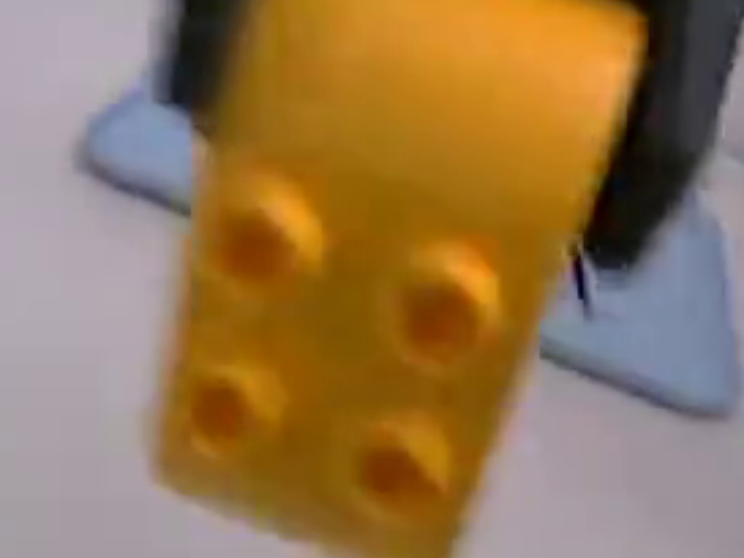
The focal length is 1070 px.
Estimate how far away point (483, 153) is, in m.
0.083
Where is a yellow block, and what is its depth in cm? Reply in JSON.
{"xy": [385, 281], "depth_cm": 8.6}
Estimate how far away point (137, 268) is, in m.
0.499
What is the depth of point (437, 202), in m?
0.083
